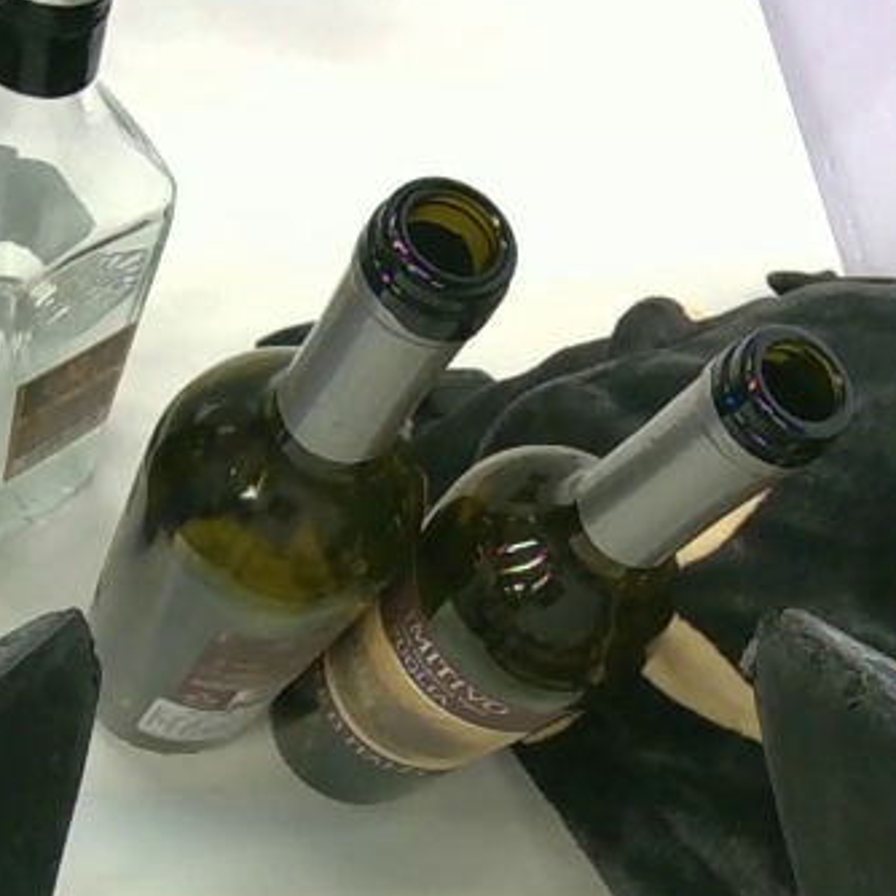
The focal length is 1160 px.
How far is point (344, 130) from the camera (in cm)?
60.1
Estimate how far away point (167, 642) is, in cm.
33.0
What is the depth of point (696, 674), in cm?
35.4
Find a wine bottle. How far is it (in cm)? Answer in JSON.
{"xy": [521, 612], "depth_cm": 30.2}
